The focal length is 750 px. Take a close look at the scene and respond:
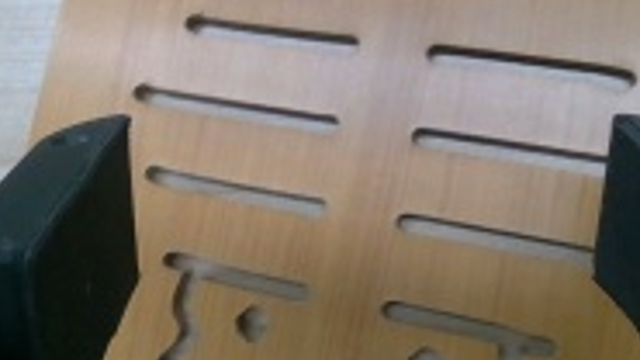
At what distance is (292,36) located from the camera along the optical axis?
0.14m

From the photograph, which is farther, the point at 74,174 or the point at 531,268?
the point at 531,268

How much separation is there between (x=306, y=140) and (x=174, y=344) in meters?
0.05

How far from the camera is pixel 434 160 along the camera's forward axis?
0.13 meters

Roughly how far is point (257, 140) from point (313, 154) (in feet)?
0.04

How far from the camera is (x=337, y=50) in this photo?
142 mm

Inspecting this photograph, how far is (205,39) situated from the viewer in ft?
0.48

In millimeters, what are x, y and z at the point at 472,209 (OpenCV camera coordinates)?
(26, 5, 132)

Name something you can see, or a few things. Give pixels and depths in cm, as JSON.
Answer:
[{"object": "single trivet", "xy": [472, 136], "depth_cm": 13.3}]

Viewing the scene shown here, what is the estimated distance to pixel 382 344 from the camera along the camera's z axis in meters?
0.13

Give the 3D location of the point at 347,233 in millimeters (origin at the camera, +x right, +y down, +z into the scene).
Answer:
(5, 9, 137)

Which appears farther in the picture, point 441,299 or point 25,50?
point 25,50

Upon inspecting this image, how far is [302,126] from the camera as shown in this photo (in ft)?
0.47

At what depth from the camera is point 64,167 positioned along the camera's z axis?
8.3cm

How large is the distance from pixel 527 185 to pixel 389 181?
0.94 inches

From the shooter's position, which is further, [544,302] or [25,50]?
[25,50]

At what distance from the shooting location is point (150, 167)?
0.486 feet
